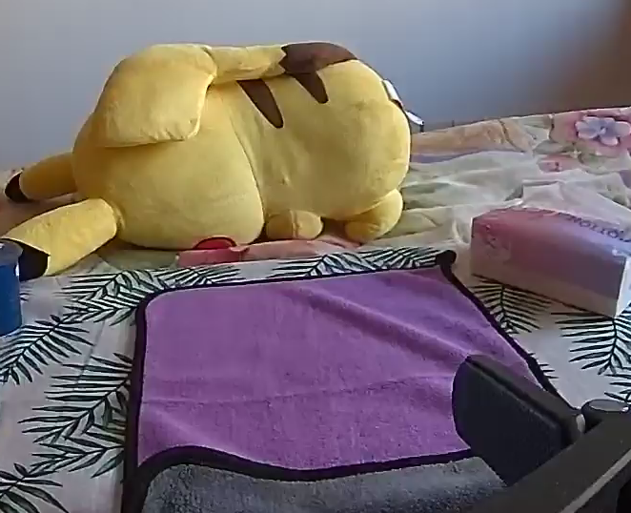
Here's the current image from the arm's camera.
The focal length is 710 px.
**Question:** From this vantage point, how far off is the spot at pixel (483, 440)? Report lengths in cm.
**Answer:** 12.7 cm

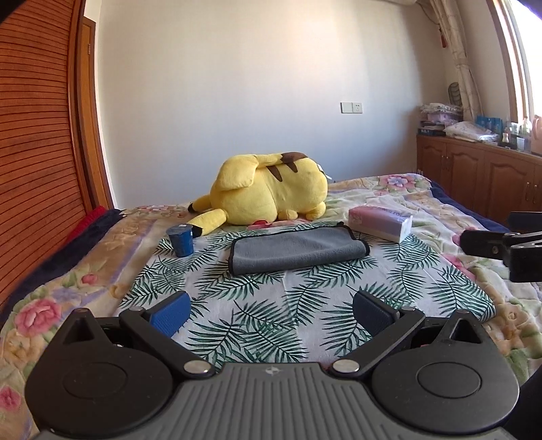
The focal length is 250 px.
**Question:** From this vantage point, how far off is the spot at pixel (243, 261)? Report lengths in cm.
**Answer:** 49.4 cm

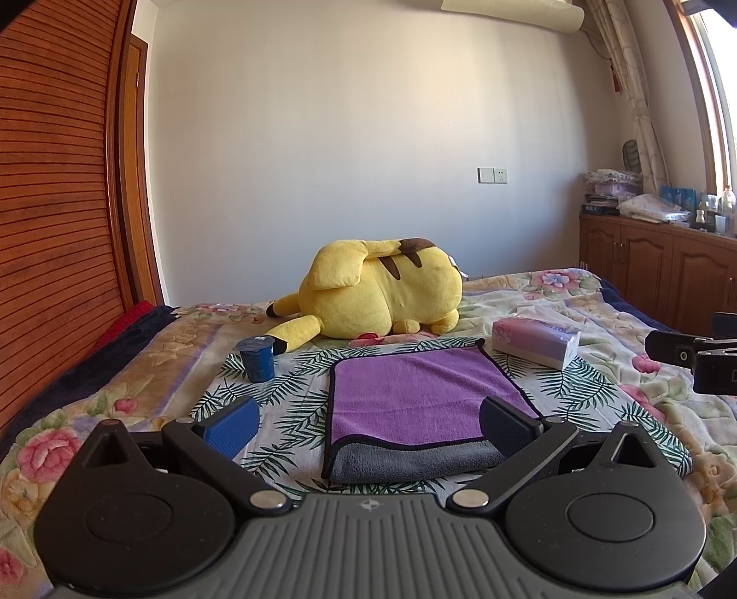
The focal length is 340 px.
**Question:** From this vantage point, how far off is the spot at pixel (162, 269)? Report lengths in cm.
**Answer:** 172.5 cm

